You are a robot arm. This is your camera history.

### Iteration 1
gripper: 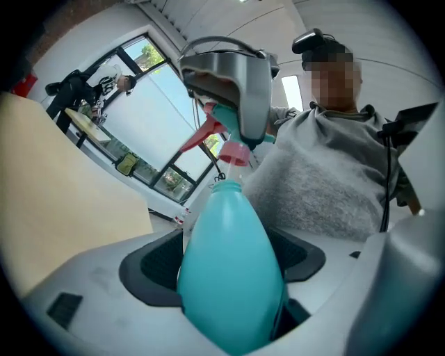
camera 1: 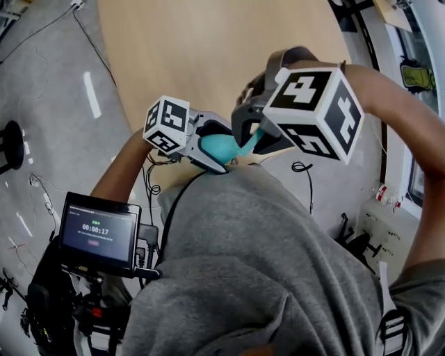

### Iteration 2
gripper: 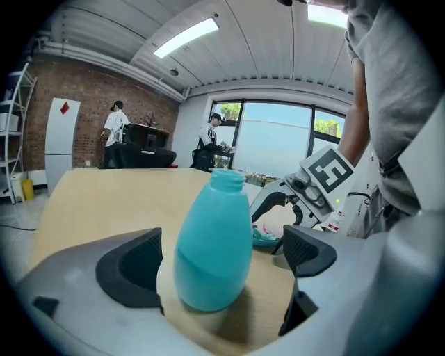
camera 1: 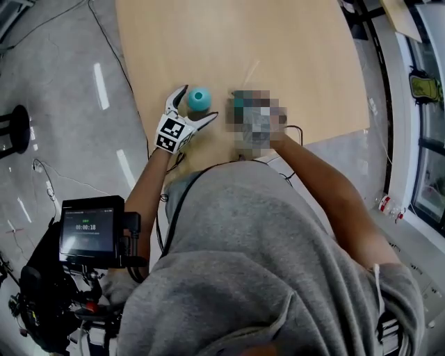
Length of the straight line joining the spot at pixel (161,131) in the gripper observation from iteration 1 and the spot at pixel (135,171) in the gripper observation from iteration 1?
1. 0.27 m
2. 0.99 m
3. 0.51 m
2
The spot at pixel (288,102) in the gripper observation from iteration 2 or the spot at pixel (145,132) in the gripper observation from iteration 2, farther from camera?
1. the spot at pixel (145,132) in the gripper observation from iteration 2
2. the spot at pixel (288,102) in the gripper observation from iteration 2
2
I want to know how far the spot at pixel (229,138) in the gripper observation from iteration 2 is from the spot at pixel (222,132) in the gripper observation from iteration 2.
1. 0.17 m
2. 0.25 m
2
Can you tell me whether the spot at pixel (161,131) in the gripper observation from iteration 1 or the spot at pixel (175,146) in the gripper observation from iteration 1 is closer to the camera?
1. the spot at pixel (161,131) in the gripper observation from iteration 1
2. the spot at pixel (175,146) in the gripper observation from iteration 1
1
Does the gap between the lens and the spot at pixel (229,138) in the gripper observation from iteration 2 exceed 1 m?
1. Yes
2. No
1
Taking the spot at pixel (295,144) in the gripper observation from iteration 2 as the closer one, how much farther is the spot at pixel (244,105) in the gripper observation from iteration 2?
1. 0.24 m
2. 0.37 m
2
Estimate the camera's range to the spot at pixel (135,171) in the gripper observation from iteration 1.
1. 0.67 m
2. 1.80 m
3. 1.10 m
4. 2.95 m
2
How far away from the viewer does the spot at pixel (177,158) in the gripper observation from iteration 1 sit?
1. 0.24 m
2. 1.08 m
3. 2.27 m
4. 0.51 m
3
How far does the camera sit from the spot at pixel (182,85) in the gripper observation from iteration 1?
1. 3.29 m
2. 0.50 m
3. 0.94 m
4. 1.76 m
4
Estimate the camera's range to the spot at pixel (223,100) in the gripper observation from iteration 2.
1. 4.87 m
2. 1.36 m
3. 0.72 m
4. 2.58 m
4
